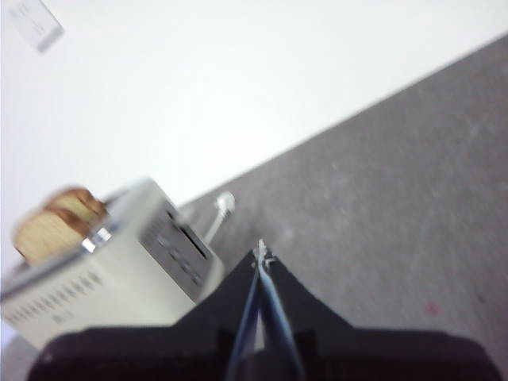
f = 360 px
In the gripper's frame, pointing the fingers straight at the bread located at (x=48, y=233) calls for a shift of 25.2 centimeters to the left and 13.3 centimeters down.
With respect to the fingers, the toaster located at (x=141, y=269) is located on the left.
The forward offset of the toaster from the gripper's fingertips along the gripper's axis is 21.8 centimeters.
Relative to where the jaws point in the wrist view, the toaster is 15.0 centimeters down.
